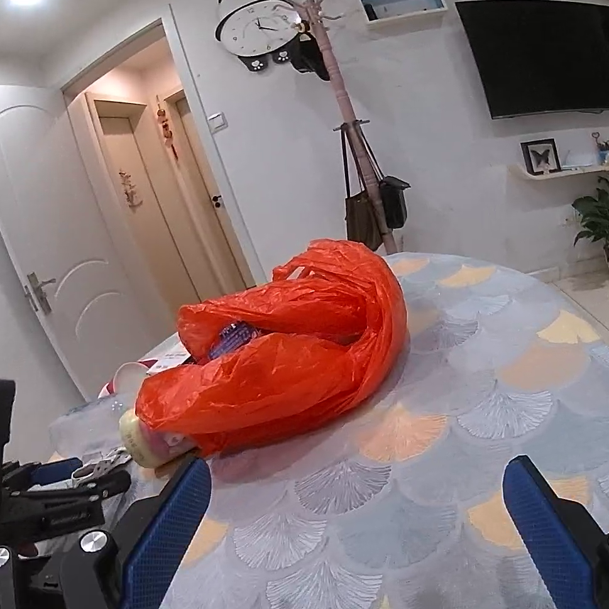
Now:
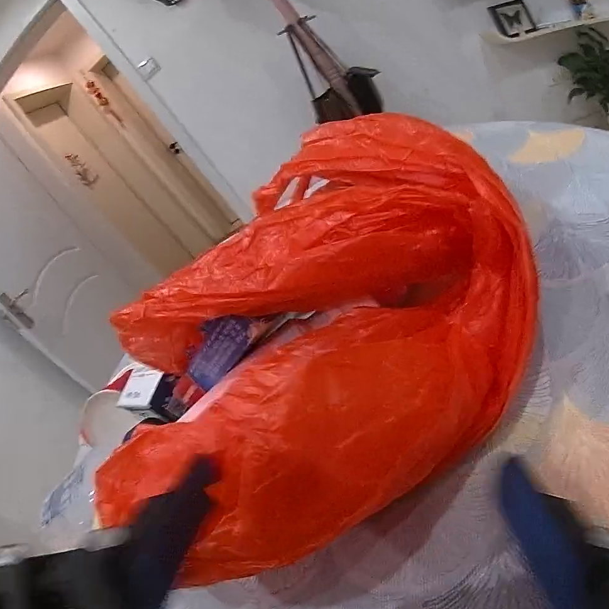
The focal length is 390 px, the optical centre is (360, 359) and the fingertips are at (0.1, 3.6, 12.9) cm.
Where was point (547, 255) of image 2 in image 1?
[424, 338]
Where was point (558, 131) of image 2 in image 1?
[480, 267]
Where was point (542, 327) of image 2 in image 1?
[402, 370]
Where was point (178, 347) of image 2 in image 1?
[209, 332]
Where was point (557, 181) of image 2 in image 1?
[456, 299]
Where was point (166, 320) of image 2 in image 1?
[215, 315]
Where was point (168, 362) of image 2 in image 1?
[200, 345]
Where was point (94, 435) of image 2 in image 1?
[118, 389]
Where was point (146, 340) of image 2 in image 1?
[195, 326]
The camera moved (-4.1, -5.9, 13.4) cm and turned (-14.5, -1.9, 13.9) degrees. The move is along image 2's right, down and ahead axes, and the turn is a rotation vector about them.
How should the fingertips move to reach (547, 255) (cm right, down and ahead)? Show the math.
Same point in image 1: (424, 338)
Lens distortion: too large to triangulate
Estimated depth ≈ 16.8 cm
Right of the camera ≈ 9.0 cm
Down from the camera ≈ -5.0 cm
Offset = (right, down, depth) - fingertips = (9.0, -5.0, 16.8) - (0.1, 3.6, 12.9) = (8.9, -8.6, 3.9) cm
Between the fingers? no
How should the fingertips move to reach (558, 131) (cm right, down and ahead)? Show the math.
Same point in image 1: (480, 267)
Lens distortion: too large to triangulate
Estimated depth ≈ 22.4 cm
Right of the camera ≈ 14.6 cm
Down from the camera ≈ -16.9 cm
Offset = (right, down, depth) - fingertips = (14.6, -16.9, 22.4) - (0.1, 3.6, 12.9) = (14.5, -20.5, 9.5) cm
Between the fingers? no
